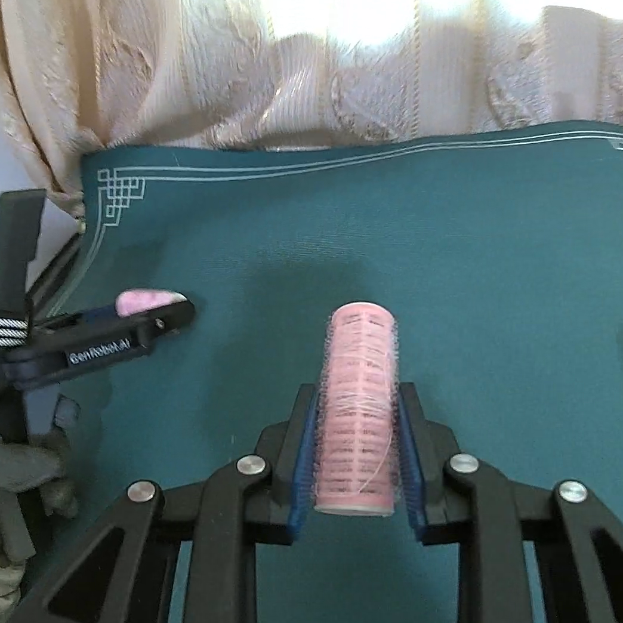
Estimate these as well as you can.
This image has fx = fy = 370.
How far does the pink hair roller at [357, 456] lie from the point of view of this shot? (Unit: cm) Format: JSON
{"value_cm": 9.4}
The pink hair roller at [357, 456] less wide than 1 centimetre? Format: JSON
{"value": false}
